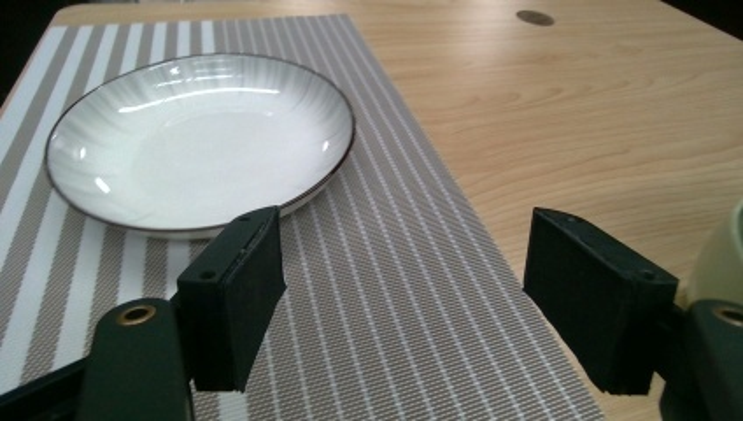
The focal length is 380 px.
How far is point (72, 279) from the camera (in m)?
0.19
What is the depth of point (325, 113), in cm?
27.8
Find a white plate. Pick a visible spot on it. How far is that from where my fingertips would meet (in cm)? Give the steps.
Where the fingertips would meet: at (403, 236), depth ≈ 11.4 cm
White plate: at (209, 137), depth ≈ 26.9 cm
Ahead = object depth - fingertip depth = 26.9 - 11.4 = 15.5 cm
Right of the fingertips ≈ -12.4 cm
Down from the fingertips ≈ -5.9 cm
Distance = sqrt(ahead^2 + right^2 + down^2) = sqrt(15.5^2 + (-12.4)^2 + (-5.9)^2) = 20.7 cm
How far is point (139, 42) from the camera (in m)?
0.36
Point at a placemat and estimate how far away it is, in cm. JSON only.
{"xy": [409, 337], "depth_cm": 18.7}
